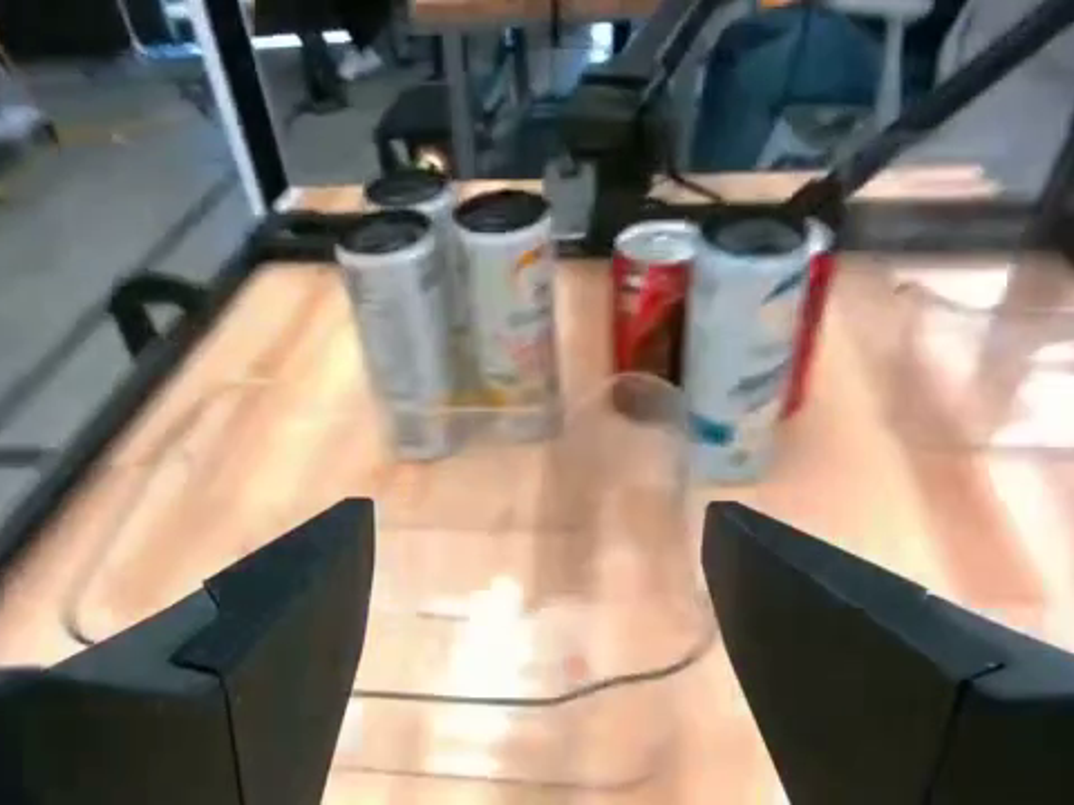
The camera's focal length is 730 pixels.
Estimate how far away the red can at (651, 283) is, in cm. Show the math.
True size ~ 9.4 cm
Edge pixels: (638, 373), (661, 223)
Size in pixels = sqrt((661 - 638)**2 + (373 - 223)**2) = 152 px
Distance = focal length * true size / size in pixels = 730 * 9.4 / 152 = 45.1 cm
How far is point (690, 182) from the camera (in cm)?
77.1
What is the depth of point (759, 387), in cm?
39.3
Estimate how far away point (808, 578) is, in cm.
7.8
